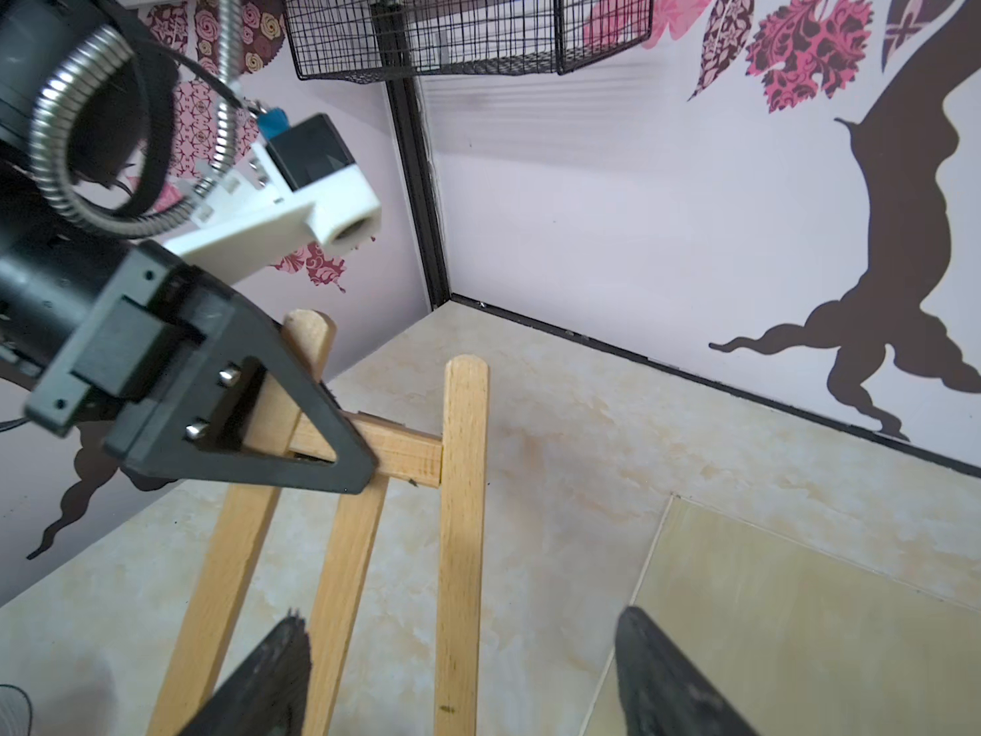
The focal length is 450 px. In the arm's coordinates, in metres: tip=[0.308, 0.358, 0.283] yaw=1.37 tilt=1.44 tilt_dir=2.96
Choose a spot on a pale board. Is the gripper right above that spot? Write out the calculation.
Pale board: at (897, 691)
Going straight down, the gripper lands: below the picture
Gap right in the picture ≈ 0.241 m
Gap up in the picture ≈ 0.088 m
Picture right, in the arm's axes = (cos(yaw), sin(yaw)) = (cos(1.37), sin(1.37)) = (0.199, 0.980)
Picture up, in the arm's axes = (-sin(yaw), cos(yaw)) = (-0.980, 0.199)
Move = gap right * picture right + gap up * picture up = 0.241 * (0.199, 0.980) + 0.088 * (-0.980, 0.199) = (-0.038, 0.254) m
New position = tip + move = (0.308, 0.358) + (-0.038, 0.254) = (0.270, 0.612) m
Length of the move = sqrt((-0.038)^2 + 0.254^2) = 0.257 m
Lined up (within 0.02 m)? 0.257 >= 0.02, so no
